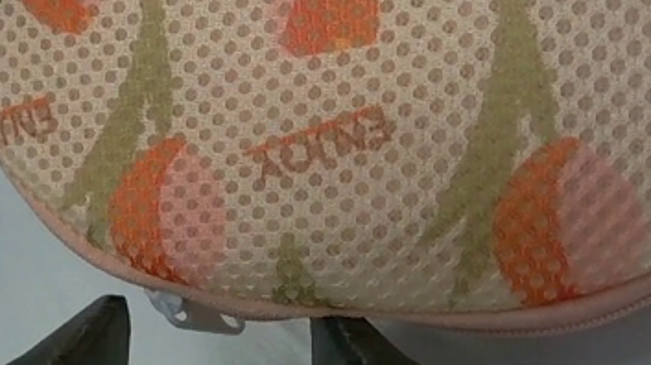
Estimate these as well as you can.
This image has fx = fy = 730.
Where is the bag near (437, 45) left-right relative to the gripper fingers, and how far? 3.3 centimeters to the right
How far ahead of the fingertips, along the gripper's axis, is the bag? 0.5 centimeters
